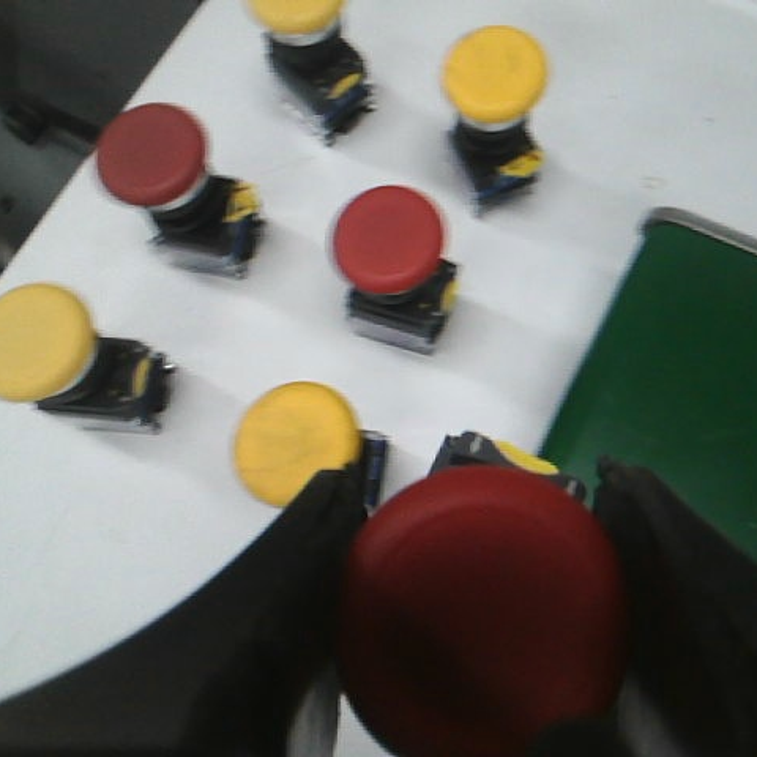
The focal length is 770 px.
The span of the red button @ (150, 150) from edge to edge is 0.04m.
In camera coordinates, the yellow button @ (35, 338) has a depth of 0.24m.
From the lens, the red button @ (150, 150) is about 0.26m away.
